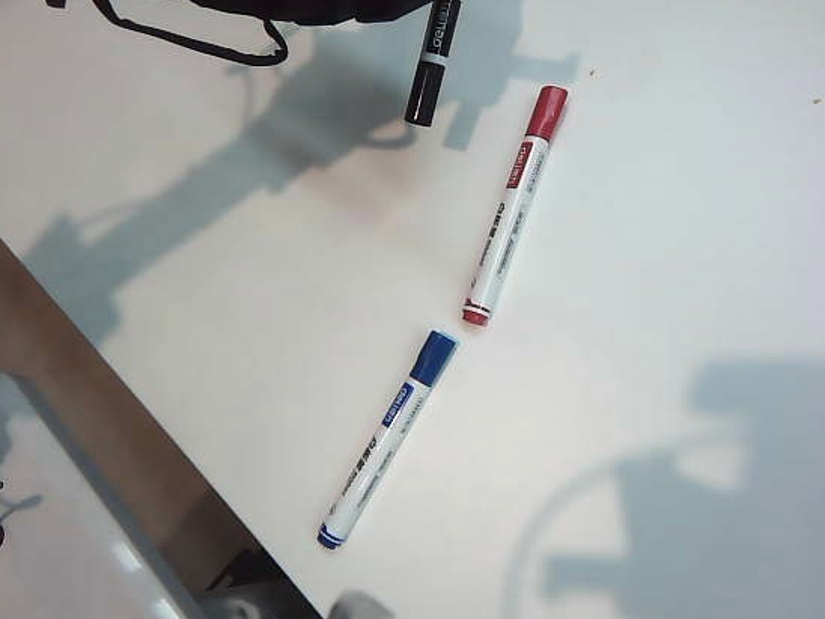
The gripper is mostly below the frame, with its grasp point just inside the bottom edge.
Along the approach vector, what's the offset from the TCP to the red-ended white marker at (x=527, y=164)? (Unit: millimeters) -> 332 mm
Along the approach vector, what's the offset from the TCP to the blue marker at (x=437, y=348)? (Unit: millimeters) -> 278 mm
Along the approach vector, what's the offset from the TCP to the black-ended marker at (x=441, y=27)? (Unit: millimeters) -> 328 mm
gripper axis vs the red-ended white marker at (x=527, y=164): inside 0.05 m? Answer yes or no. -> no
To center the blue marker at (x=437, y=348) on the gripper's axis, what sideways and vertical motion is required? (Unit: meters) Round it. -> right: 0.05 m, down: 0.13 m
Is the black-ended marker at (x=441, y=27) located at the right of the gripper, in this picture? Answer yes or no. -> yes
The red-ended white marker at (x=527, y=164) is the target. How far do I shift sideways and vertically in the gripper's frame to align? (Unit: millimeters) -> right: 100 mm, down: 38 mm
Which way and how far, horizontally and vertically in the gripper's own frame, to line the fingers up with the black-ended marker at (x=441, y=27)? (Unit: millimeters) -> right: 46 mm, up: 35 mm
